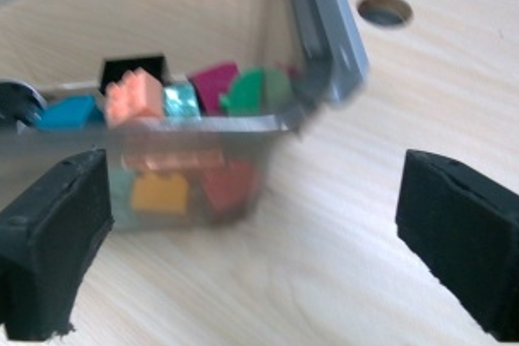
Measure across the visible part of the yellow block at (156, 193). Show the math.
Real span ≈ 2.7 cm
Opposite edges: (132, 193), (187, 193)
Apparent span = 187 - 132 = 55 px
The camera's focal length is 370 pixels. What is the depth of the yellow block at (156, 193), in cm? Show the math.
Depth = focal length * real span / apparent span = 370 * 2.7 / 55 = 18.2 cm
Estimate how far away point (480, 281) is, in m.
0.069
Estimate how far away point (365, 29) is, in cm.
32.8
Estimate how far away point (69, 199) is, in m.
0.072
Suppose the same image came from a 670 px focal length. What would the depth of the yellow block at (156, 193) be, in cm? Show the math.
Depth = focal length * real span / apparent span = 670 * 2.7 / 55 = 32.9 cm
